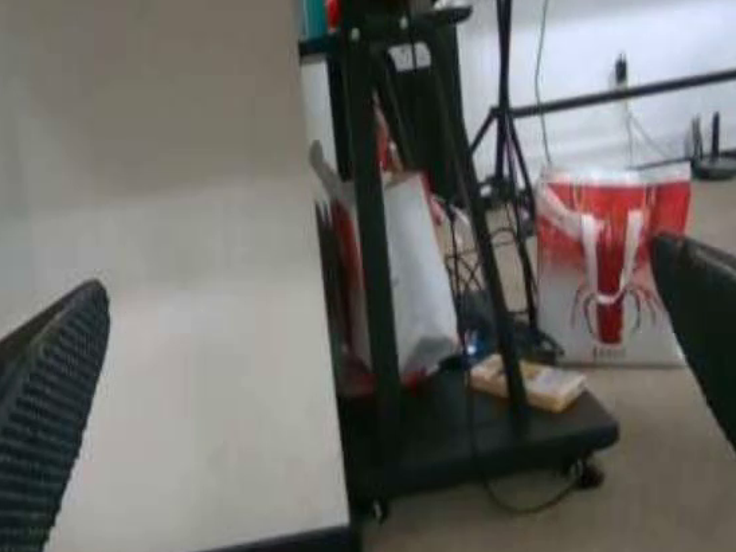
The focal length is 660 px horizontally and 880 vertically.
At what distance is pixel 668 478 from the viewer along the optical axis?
1056mm

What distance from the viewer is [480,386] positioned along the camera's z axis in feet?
3.913

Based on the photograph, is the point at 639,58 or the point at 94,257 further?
the point at 639,58

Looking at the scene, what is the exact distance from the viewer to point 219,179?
2.773 feet

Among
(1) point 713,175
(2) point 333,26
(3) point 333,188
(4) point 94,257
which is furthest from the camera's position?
(1) point 713,175

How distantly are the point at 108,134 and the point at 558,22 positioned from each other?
2.565 m

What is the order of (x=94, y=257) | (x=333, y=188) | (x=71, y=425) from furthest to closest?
(x=333, y=188) → (x=94, y=257) → (x=71, y=425)

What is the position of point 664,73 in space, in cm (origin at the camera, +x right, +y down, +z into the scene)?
(135.7, -69.9, 305.9)

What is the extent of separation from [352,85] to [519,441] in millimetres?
477

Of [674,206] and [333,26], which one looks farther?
[674,206]

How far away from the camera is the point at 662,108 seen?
3.049 m

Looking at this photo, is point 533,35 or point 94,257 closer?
point 94,257

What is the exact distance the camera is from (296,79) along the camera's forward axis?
837mm

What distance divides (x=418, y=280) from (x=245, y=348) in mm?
357

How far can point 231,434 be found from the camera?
91.0 centimetres

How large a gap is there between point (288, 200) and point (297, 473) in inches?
11.44

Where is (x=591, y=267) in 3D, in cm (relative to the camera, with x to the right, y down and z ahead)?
(45.2, -1.3, 136.1)

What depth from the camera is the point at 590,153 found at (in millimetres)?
3063

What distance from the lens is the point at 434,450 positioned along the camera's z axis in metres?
1.042

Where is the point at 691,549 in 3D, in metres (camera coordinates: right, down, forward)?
(0.425, 0.270, 0.910)

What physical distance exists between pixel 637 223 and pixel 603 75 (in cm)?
189.0

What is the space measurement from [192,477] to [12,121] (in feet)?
1.415

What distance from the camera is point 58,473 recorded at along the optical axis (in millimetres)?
102
